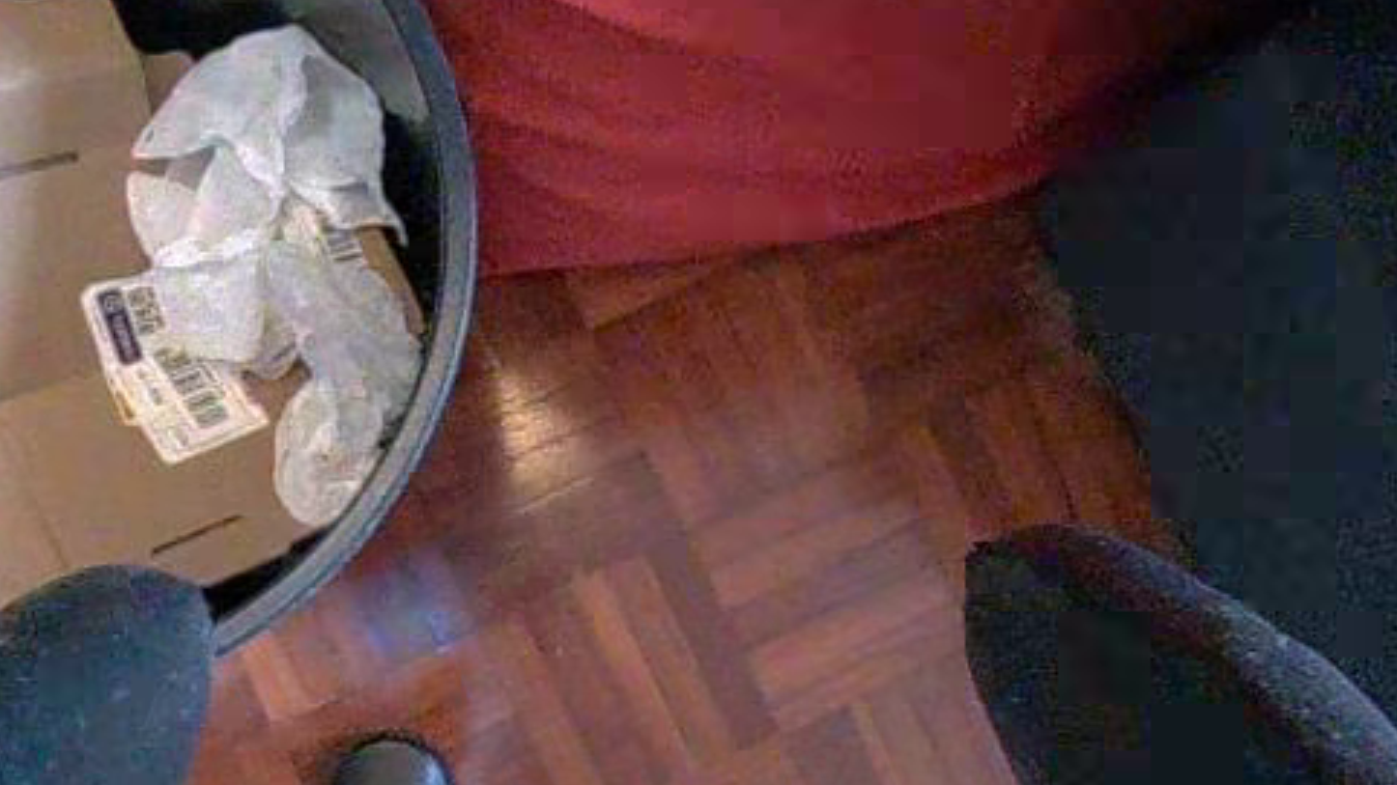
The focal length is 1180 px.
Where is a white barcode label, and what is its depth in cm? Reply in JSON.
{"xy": [192, 404], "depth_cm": 48.2}
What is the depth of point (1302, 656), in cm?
7.2
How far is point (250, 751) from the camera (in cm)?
63.4
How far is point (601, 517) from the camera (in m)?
0.639
